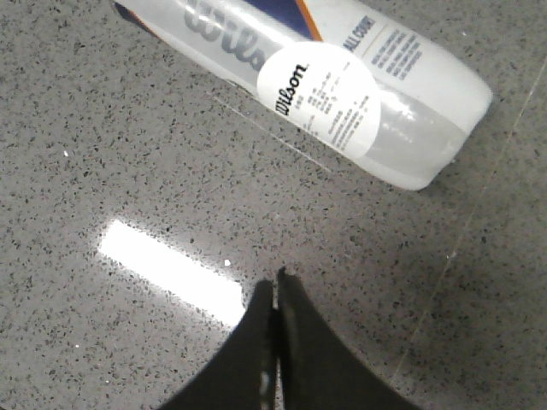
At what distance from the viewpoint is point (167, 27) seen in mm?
234

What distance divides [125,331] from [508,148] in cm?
26.5

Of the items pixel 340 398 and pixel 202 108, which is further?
pixel 202 108

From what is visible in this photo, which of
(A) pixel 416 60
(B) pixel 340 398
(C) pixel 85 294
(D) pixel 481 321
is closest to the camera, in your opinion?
(B) pixel 340 398

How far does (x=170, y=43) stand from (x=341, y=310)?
18.8 cm

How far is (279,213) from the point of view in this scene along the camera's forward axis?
0.881ft

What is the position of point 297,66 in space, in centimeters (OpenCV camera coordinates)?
(1.3, -6.4, 21.0)

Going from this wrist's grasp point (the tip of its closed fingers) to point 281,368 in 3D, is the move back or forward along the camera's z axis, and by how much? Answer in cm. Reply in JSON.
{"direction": "back", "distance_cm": 2.3}

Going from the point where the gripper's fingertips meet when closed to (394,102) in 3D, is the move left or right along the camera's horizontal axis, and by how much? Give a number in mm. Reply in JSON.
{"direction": "right", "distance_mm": 56}

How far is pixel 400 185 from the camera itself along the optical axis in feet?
0.75

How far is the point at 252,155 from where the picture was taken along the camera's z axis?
0.903 ft

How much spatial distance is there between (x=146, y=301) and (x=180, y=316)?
0.080 ft

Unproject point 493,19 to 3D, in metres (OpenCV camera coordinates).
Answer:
(0.144, -0.114, 0.274)

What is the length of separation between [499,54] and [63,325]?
0.33 m

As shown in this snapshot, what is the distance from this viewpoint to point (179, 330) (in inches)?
10.40

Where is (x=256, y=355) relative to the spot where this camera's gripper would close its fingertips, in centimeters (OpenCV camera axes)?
(-0.6, -0.3, -4.0)

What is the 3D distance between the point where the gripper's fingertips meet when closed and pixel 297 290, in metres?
0.01

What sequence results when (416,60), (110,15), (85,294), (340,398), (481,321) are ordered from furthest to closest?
(110,15) → (85,294) → (481,321) → (416,60) → (340,398)

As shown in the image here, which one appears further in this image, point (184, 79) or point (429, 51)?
point (184, 79)

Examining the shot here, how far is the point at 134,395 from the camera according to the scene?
0.26 m

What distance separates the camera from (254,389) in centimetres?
6.6

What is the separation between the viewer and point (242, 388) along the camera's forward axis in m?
0.07

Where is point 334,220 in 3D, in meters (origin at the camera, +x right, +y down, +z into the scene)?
(0.040, 0.016, 0.265)

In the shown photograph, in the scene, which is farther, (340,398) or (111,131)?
(111,131)

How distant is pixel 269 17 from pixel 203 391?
18.6 centimetres

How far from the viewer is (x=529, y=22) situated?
0.27 meters

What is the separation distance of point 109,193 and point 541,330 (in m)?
0.28
